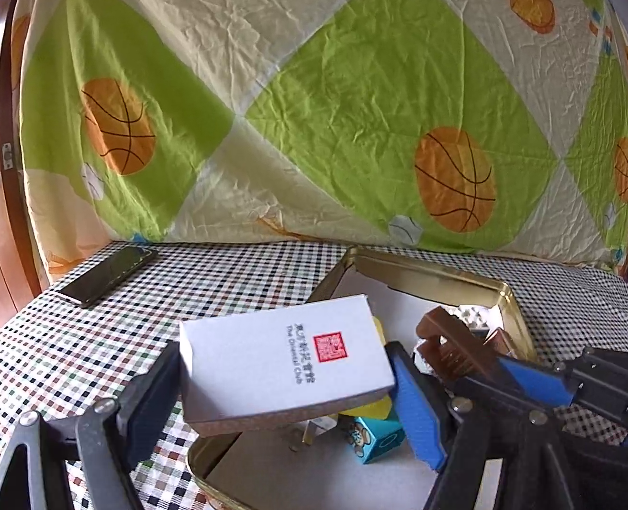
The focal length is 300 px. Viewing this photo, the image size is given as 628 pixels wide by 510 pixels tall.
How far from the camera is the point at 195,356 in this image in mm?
95

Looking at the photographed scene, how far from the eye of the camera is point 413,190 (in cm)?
39.9

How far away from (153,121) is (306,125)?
0.720 feet

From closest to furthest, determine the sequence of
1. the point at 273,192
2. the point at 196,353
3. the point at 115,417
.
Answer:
the point at 115,417 → the point at 196,353 → the point at 273,192

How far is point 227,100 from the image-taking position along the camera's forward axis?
351 millimetres

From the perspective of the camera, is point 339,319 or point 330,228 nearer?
point 339,319

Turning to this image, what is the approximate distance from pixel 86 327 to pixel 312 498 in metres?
0.27

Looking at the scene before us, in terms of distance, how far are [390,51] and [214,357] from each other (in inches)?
16.04

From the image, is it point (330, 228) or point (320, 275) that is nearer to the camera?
point (320, 275)

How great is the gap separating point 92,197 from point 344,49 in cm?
45.6

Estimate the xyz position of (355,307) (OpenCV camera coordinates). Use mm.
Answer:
(16, 20, 113)

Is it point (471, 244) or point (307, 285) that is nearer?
point (307, 285)

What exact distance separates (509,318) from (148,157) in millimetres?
508

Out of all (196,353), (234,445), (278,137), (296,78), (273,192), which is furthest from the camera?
(273,192)

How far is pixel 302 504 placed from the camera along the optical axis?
116 mm

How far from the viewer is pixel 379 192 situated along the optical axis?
0.41m

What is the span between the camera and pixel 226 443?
0.14 m

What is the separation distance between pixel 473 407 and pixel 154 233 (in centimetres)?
45.7

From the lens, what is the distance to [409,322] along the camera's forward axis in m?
0.28

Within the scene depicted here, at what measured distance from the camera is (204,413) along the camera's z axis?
0.08 meters

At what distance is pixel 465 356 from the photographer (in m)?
0.12

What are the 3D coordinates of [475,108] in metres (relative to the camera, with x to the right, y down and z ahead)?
(0.244, -0.216, 0.347)

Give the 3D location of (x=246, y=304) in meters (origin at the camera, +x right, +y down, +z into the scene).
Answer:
(-0.073, 0.054, 0.308)
